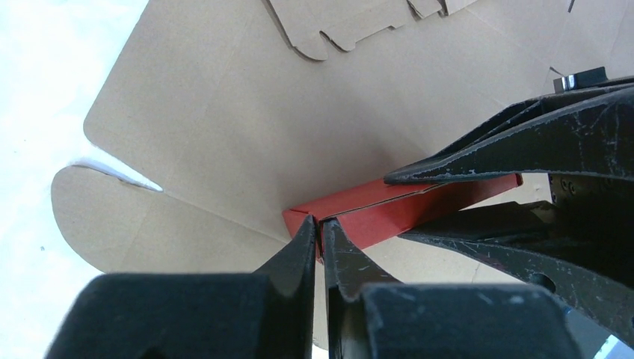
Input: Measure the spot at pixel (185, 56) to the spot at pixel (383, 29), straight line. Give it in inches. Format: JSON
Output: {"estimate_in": 5.9}
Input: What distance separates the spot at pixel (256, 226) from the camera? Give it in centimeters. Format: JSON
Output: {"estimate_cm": 22.3}
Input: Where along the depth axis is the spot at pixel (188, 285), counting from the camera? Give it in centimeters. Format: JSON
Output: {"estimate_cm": 3.4}
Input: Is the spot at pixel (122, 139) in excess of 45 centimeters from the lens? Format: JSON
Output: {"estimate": false}
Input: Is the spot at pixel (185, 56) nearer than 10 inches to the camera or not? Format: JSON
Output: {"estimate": true}
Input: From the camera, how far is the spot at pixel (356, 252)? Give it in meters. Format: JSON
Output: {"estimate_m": 0.099}
